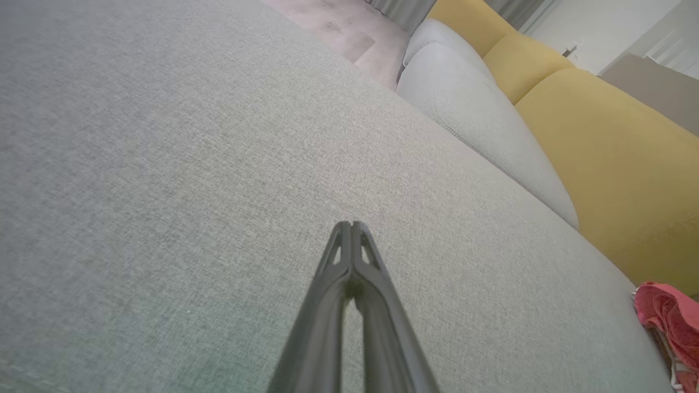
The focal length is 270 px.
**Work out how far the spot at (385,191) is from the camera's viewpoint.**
Roughly 22.6 cm.

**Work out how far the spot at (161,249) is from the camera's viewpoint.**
Roughly 12.7 cm.

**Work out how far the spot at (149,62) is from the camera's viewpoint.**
Roughly 18.4 cm.

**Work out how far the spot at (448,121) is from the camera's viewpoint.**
Roughly 62.1 cm.

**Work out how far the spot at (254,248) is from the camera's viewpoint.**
Roughly 14.8 cm.

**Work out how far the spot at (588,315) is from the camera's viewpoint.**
Roughly 28.3 cm.

